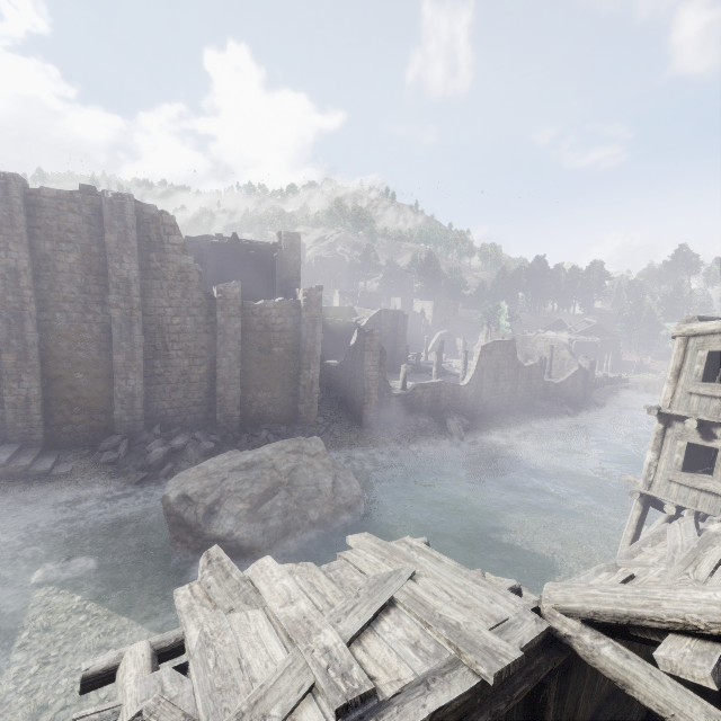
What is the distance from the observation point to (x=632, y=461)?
27406mm

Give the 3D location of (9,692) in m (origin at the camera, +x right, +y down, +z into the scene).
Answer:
(-8.35, 7.89, 8.58)

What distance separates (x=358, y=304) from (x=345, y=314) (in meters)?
11.9

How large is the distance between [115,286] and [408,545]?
18850 mm

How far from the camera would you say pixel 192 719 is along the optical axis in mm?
2922

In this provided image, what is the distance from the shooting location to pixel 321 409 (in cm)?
2828

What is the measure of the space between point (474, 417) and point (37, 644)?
29.7 m

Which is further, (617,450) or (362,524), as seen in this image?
(617,450)

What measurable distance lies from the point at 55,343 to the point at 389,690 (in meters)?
21.1

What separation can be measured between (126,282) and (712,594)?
873 inches

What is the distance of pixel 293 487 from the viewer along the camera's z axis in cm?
1548

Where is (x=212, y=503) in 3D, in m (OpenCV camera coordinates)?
(-5.37, 5.16, 13.06)

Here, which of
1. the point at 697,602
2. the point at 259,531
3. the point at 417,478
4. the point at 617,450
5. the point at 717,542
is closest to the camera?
the point at 697,602

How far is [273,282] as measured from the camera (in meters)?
30.1

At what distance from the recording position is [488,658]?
12.5 feet

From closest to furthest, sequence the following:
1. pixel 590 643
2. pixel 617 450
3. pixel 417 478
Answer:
pixel 590 643 < pixel 417 478 < pixel 617 450

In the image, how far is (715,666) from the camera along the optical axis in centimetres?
325

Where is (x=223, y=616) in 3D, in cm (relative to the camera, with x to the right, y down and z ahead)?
(-181, 339, 476)

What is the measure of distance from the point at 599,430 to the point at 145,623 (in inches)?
1453

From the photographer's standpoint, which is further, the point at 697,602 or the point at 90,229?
the point at 90,229

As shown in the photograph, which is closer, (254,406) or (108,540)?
(108,540)

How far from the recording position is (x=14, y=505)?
48.3ft

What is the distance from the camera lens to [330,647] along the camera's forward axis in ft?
13.2
